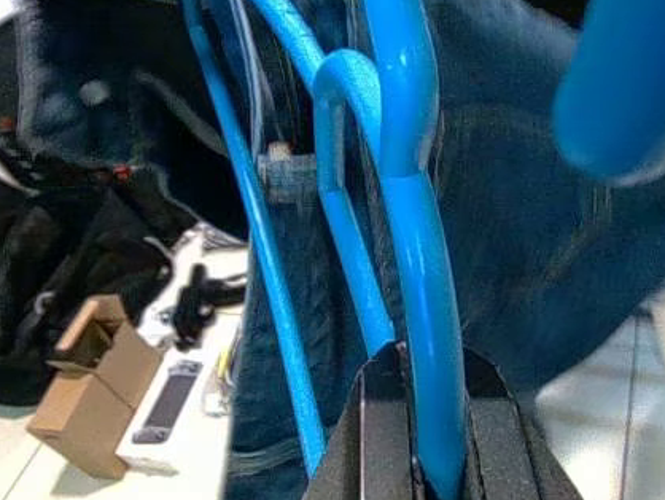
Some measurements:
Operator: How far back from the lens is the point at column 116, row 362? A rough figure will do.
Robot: 49 inches
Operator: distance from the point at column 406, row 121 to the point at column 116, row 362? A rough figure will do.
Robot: 50 inches
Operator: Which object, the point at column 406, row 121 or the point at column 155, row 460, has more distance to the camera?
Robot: the point at column 155, row 460
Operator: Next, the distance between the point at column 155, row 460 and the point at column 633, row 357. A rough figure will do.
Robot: 34 inches
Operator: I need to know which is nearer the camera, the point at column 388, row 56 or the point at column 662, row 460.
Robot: the point at column 388, row 56
